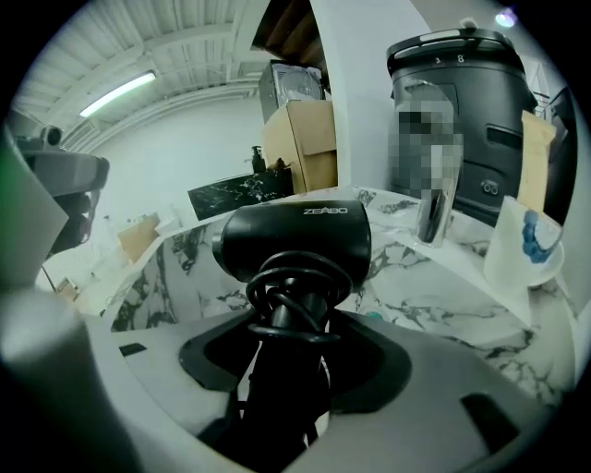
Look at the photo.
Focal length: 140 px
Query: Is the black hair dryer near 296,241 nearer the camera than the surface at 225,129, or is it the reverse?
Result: The black hair dryer near 296,241 is in front.
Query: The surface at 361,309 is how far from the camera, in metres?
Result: Approximately 0.225 m.
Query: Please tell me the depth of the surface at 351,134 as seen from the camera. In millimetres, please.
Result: That's 500 mm.
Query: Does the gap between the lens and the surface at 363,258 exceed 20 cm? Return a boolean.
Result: false
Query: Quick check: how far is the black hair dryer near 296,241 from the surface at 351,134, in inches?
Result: 25.9 in
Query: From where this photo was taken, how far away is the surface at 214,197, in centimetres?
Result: It's roughly 57.2 cm from the lens.
